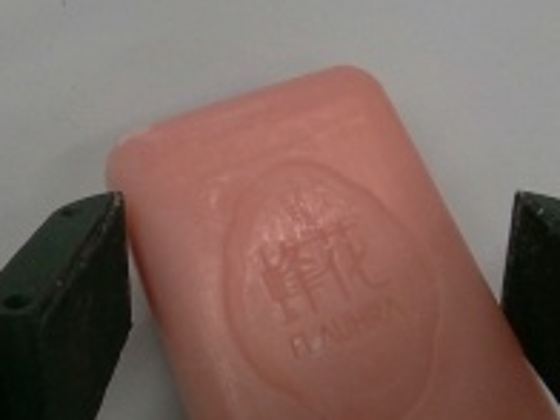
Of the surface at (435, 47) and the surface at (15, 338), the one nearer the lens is the surface at (15, 338).
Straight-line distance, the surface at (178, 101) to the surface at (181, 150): 3.7cm.
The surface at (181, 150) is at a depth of 10.4cm.
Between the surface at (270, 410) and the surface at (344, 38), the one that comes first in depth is the surface at (270, 410).
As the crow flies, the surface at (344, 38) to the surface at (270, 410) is 9.1cm.
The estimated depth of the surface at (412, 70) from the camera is 14.6cm.
